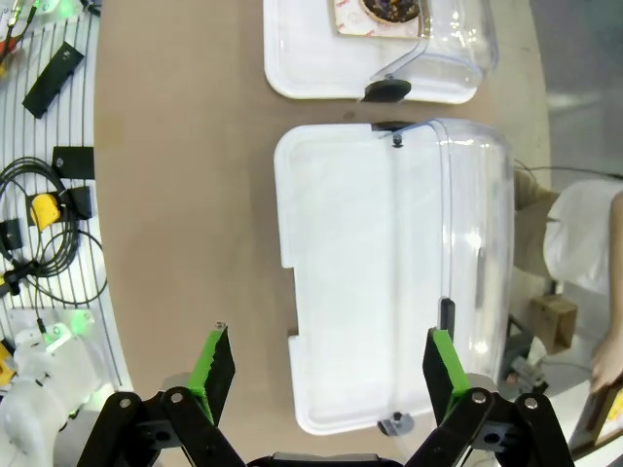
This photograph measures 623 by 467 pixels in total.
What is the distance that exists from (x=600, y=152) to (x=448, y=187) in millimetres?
2008

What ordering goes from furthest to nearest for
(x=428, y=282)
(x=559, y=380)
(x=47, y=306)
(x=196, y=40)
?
(x=559, y=380), (x=47, y=306), (x=428, y=282), (x=196, y=40)

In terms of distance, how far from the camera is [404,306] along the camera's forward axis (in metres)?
0.506

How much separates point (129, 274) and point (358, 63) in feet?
1.403

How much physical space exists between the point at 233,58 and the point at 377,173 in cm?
25.0

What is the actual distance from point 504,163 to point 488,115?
0.198 meters

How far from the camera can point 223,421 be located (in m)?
0.507

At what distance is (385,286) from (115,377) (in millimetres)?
570

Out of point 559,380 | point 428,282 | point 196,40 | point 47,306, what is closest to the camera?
point 196,40

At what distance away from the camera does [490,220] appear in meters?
0.319

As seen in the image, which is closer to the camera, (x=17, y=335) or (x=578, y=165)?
(x=17, y=335)

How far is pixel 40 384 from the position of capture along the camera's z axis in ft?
1.362

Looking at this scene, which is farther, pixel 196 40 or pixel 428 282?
pixel 428 282

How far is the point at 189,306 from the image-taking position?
0.468 m

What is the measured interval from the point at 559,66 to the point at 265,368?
1.990 meters

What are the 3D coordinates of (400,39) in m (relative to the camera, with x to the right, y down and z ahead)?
(0.123, -0.286, 0.429)

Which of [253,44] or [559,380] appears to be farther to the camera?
[559,380]

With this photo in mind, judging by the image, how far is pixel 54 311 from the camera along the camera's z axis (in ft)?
1.842

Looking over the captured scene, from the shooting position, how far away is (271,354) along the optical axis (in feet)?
1.632

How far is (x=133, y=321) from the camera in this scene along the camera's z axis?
0.459m

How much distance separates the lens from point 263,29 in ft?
1.364

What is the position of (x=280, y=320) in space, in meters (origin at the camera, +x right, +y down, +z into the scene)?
(-0.045, 0.110, 0.491)

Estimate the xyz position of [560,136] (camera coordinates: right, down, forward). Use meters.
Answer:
(1.276, -0.546, 1.448)
